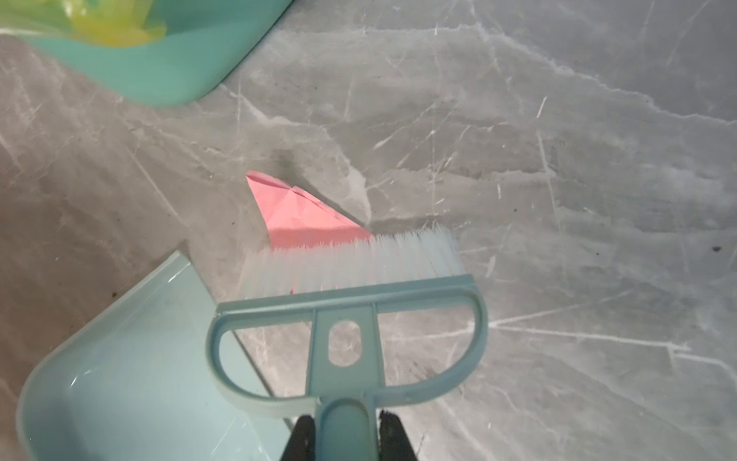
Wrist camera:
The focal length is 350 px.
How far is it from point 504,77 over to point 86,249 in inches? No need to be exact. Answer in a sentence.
I'd say 11 inches.
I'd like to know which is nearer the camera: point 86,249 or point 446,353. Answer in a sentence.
That's point 446,353.
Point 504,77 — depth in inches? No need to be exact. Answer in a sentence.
I'd say 8 inches.
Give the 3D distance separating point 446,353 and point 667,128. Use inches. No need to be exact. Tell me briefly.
approx 6 inches
